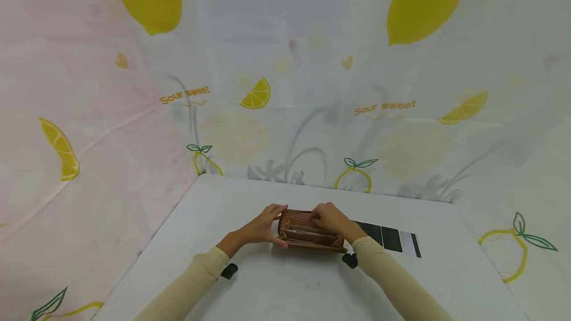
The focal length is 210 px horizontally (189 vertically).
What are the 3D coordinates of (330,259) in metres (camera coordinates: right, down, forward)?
(0.108, 0.306, 0.582)

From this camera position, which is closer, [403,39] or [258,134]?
[403,39]

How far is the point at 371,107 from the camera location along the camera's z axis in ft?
1.927

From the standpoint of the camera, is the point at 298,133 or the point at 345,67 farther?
the point at 298,133

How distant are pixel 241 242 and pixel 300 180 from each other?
36.2 cm

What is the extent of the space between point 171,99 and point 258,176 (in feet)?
1.331

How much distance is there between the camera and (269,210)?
0.566 m

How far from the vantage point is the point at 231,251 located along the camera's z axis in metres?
0.472

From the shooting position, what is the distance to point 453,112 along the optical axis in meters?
0.568

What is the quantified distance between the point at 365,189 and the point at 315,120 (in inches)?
14.14

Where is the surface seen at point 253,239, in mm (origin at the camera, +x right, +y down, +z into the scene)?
(-90, 210, 502)

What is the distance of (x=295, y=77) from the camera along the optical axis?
556 mm

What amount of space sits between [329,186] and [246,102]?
0.445m

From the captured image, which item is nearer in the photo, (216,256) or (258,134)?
(216,256)

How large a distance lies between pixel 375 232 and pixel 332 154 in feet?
1.001

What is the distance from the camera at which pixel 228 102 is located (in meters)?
0.633

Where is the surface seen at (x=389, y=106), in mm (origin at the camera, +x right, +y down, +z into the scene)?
(271, -164, 576)

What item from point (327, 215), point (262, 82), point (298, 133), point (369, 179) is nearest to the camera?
point (327, 215)

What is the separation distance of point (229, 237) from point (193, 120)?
17.37 inches

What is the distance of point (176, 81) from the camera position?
597 mm

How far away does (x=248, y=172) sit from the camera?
802 mm

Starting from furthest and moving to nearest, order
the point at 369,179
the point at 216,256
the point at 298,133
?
the point at 369,179 → the point at 298,133 → the point at 216,256

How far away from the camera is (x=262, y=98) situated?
61.0cm
